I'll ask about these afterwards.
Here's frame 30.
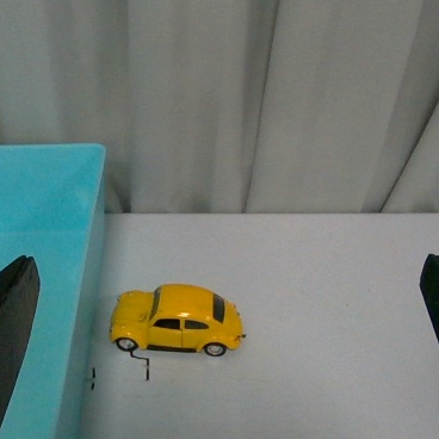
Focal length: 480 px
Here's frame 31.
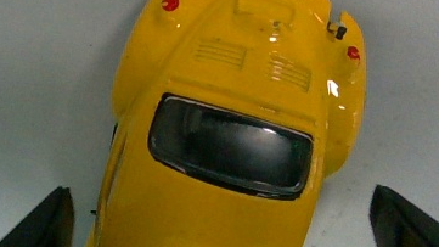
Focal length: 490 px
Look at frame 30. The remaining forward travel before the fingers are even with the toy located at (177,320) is 7 inches.
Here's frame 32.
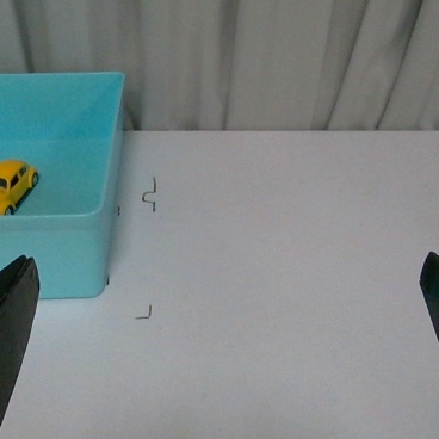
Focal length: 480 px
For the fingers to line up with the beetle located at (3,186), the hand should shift 8 inches to the left.
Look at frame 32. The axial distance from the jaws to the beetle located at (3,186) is 13 inches.
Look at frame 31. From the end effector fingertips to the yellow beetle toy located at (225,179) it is 1 inch.
